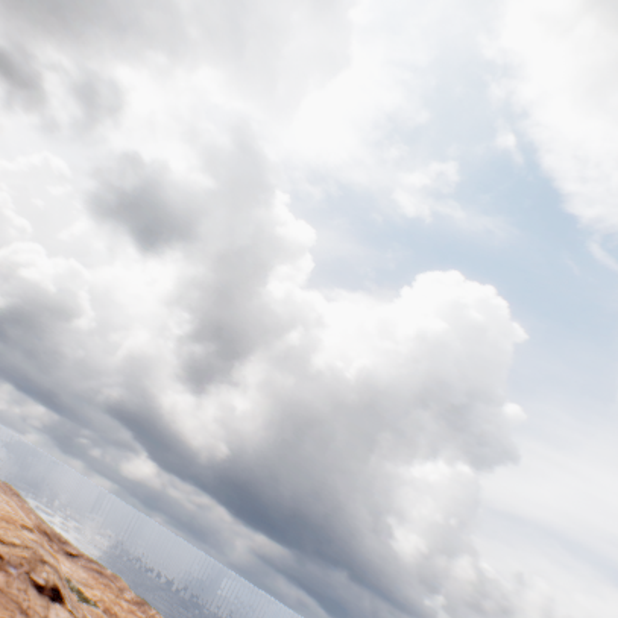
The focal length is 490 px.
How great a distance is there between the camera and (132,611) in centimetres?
5375

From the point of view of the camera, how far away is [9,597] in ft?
99.4

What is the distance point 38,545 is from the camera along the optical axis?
36806mm

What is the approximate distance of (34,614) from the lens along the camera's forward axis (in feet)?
101

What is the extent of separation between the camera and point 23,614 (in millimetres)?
30206

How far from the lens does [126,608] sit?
5338cm

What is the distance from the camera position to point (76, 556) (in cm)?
5636

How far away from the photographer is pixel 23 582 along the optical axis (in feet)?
105
